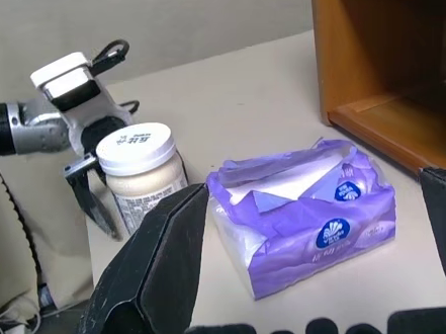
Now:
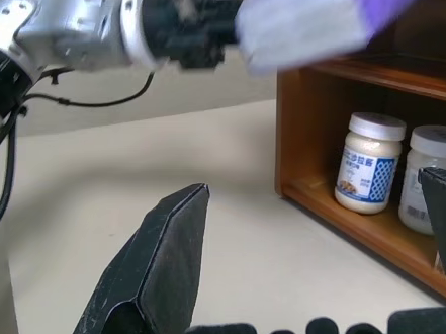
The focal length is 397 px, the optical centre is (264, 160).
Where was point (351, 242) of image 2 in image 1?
[396, 165]
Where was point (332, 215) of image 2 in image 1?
[376, 139]
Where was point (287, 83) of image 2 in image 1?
[323, 7]
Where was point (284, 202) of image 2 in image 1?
[331, 130]
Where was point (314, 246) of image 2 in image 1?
hidden
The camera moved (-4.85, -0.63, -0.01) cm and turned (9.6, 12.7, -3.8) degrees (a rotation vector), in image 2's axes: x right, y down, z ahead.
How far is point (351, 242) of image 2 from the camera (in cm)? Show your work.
Same point in image 1: (396, 165)
Lens distortion: small
Without the rotation = (396, 165) rotated by (-9.6, -12.7, 3.8) degrees = (302, 236)
Shift in x = 302 - 351 = -49 px
Pixels from centre = 302 - 264 = 38 px
Depth = (focal length * move right - pixels from centre * move ahead) / shift = (397 * (-4.85) - 38 * (-0.01)) / (-49) = (-1925.45 - (-0.38)) / (-49) = -1925.07 / (-49) = 39.3 cm
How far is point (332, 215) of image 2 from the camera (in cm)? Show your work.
Same point in image 1: (376, 139)
Lens distortion: small
Without the rotation = (376, 139) rotated by (-9.6, -12.7, 3.8) degrees = (284, 210)
Shift in x = 284 - 332 = -48 px
Pixels from centre = 284 - 264 = 20 px
Depth = (focal length * move right - pixels from centre * move ahead) / shift = (397 * (-4.85) - 20 * (-0.01)) / (-48) = (-1925.45 - (-0.2)) / (-48) = -1925.25 / (-48) = 40.1 cm
